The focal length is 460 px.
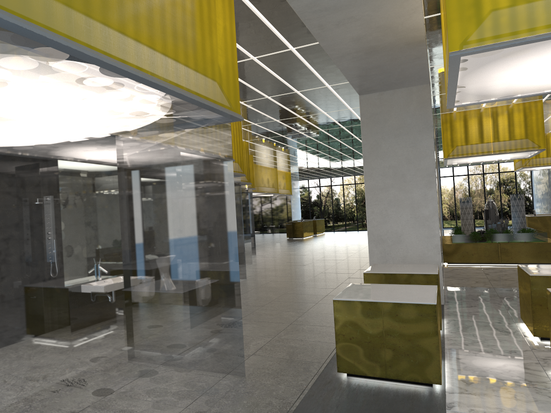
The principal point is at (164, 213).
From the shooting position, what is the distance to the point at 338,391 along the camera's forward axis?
6.15m

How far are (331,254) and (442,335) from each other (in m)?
16.8

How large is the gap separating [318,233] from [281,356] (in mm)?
40159

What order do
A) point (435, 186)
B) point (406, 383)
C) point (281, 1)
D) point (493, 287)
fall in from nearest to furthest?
point (406, 383)
point (281, 1)
point (435, 186)
point (493, 287)

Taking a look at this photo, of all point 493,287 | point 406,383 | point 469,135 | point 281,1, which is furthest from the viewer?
point 469,135

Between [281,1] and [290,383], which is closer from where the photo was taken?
[290,383]

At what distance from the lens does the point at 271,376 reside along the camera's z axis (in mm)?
6823

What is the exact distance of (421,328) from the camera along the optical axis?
6.02 meters

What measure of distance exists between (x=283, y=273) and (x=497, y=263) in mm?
8023

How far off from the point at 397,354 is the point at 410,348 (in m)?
0.19

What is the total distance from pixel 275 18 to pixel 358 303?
201 inches

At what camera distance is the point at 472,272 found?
15.8 meters

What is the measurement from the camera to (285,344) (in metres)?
8.42

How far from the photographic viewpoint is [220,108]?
6.22 metres

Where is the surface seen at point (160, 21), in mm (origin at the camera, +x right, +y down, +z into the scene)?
(-34, -2102, 5032)

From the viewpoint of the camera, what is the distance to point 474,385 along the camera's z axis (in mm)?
6105

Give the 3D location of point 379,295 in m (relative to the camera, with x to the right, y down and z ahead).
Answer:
(3.12, 1.19, 6.66)

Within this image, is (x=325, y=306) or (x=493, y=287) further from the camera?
(x=493, y=287)

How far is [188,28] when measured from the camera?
560cm

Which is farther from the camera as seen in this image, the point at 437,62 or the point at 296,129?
the point at 296,129

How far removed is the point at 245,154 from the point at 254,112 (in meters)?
6.14

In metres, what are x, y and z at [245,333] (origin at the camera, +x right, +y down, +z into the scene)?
(1.66, 2.45, 9.40)

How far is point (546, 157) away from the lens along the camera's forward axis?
2457cm
